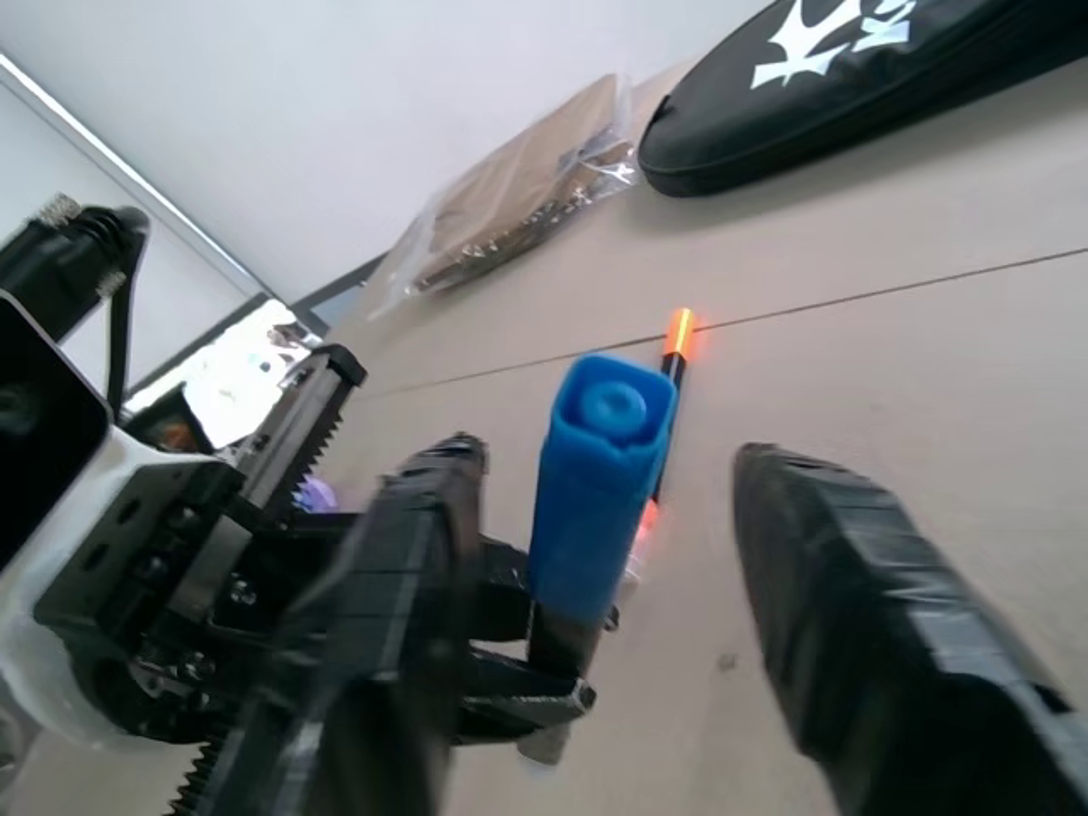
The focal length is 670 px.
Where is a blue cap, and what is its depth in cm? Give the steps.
Position in the image: (595, 478)
Opposite edges: (538, 469), (645, 504)
Span in the image = √((645 - 538)² + (504 - 469)²) = 113 px
Physical span ≈ 1.5 cm
Depth = focal length × physical span / span in the image = 670 × 1.5 / 113 = 8.9 cm
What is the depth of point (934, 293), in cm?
24.3
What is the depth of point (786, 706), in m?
0.08
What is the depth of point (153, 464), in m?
0.14
